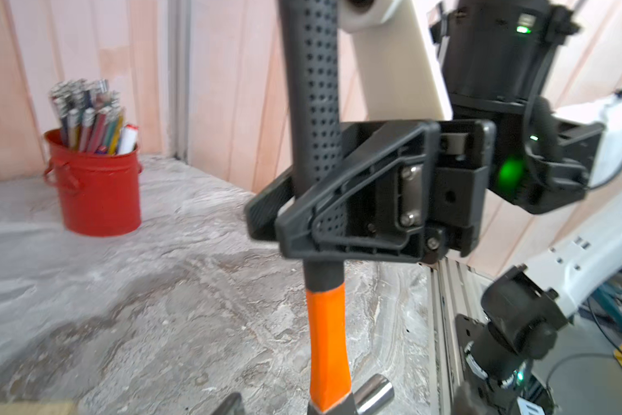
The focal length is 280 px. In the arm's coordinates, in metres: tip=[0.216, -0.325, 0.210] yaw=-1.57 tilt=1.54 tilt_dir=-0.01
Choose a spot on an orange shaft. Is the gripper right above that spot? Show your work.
Orange shaft: pixel (327, 349)
Where the gripper would land: below the picture
Gap right in the picture ≈ -0.005 m
Gap up in the picture ≈ 0.036 m
Picture right, in the arm's axes = (cos(yaw), sin(yaw)) = (cos(-1.57), sin(-1.57)) = (0.001, -1.000)
Picture up, in the arm's axes = (-sin(yaw), cos(yaw)) = (1.000, 0.001)
Move = gap right * picture right + gap up * picture up = -0.005 * (0.001, -1.000) + 0.036 * (1.000, 0.001) = (0.036, 0.005) m
Target = tip + move = (0.216, -0.325) + (0.036, 0.005) = (0.252, -0.320) m
Length of the move = sqrt(0.036^2 + 0.005^2) = 0.036 m
Lined up (within 0.02 m)? 0.036 >= 0.02, so no
